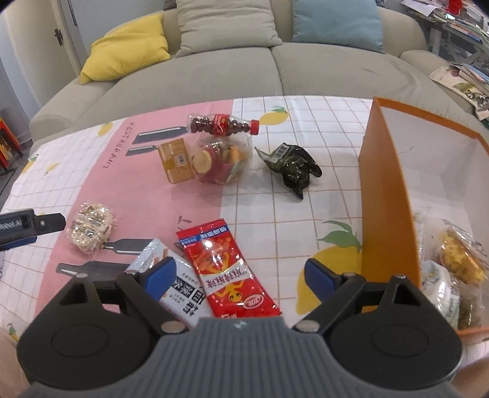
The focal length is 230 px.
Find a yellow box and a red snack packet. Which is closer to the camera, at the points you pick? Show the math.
Yellow box: at (176, 159), depth ≈ 32.2 cm
Red snack packet: at (227, 269), depth ≈ 23.8 cm
Depths: 23.8 < 32.2
Closer to the camera: red snack packet
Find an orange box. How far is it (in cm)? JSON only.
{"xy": [386, 196], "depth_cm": 19.2}
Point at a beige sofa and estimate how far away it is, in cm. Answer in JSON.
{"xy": [244, 70], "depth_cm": 61.8}
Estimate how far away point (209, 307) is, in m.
0.219
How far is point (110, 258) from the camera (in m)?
0.276
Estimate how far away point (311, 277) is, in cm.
11.4
